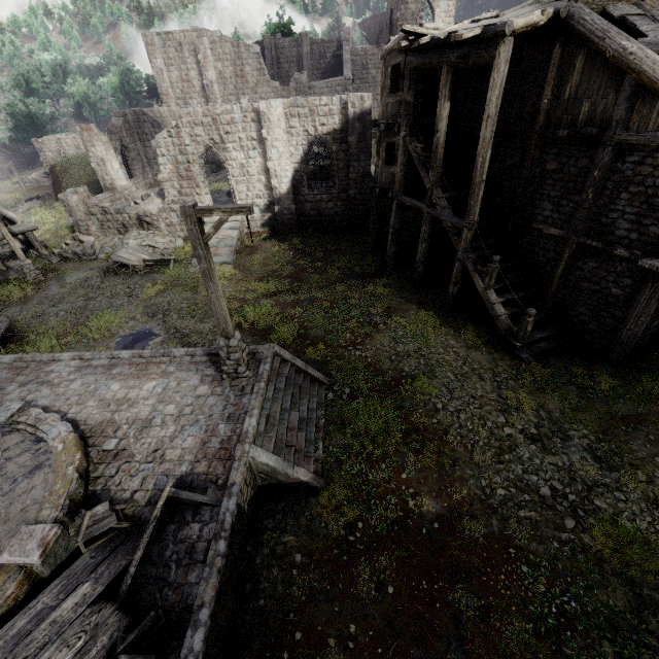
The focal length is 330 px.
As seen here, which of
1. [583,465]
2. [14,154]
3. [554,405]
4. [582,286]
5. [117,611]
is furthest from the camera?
[14,154]

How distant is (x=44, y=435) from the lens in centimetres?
769

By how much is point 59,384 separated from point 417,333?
12160 mm

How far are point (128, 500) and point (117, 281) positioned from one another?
1576cm

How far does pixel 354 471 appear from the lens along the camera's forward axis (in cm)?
859

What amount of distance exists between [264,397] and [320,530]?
3448 millimetres

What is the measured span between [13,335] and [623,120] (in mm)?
23541

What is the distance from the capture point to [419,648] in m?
5.88

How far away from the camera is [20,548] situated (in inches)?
214

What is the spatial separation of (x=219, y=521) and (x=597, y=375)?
11.6 m

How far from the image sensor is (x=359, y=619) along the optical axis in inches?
245

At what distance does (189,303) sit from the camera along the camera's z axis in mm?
16328

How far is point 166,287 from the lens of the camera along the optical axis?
17.5m

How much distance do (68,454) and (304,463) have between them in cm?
519

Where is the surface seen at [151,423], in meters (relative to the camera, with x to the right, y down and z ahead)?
(-4.53, 2.40, 8.40)

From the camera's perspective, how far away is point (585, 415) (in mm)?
9469

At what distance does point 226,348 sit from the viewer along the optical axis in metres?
9.11

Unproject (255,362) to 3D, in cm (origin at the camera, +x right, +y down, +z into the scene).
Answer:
(-225, 102, 1008)

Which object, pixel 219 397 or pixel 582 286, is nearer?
pixel 219 397

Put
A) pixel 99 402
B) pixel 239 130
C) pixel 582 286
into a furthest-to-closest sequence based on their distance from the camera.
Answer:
pixel 239 130, pixel 582 286, pixel 99 402

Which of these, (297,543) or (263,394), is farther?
(263,394)

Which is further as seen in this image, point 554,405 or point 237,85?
point 237,85

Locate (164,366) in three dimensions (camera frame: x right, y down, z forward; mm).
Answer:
(-5129, 1135, 10227)
